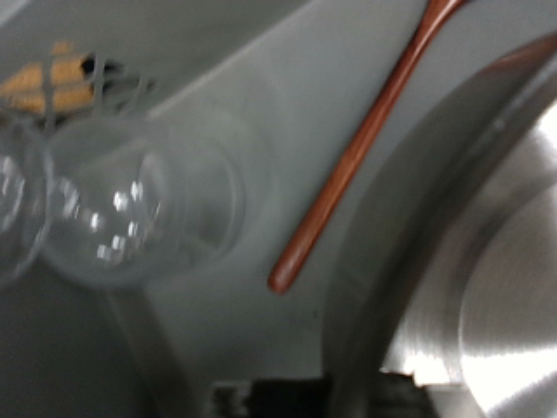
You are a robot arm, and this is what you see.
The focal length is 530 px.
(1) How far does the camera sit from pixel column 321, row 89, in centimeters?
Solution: I'd estimate 28.2 centimeters.
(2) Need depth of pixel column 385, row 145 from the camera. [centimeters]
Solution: It's about 27.1 centimeters away.
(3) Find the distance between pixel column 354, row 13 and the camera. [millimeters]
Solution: I'd estimate 276 millimeters.
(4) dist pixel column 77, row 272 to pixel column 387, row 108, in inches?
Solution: My estimate is 6.5 inches.
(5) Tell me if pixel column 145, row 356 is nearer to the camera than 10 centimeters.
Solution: no
